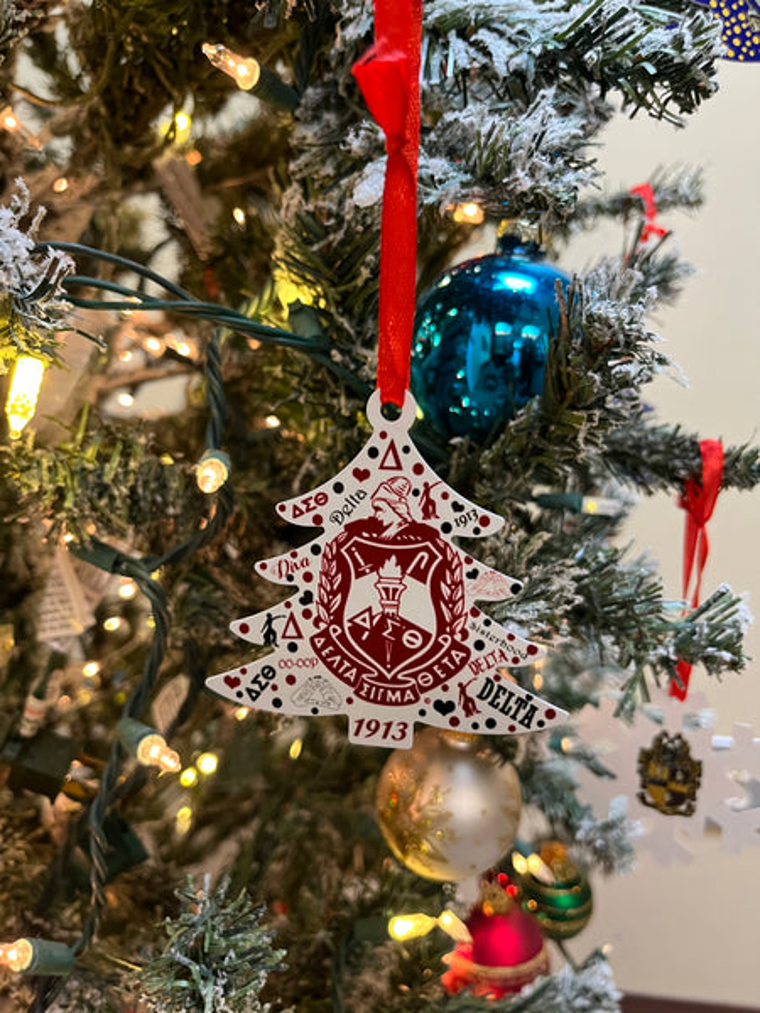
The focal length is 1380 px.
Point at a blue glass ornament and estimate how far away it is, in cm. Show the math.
Location: (485, 340)
Edge pixels: (443, 433), (527, 243)
Size in the image = sqrt((527 - 443)**2 + (433 - 243)**2) = 208 px
Physical size ~ 6.6 cm
Depth = focal length * physical size / size in the image = 1380 * 6.6 / 208 = 43.8 cm
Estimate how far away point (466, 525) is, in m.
0.378
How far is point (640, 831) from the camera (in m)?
0.592
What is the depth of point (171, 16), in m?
0.476
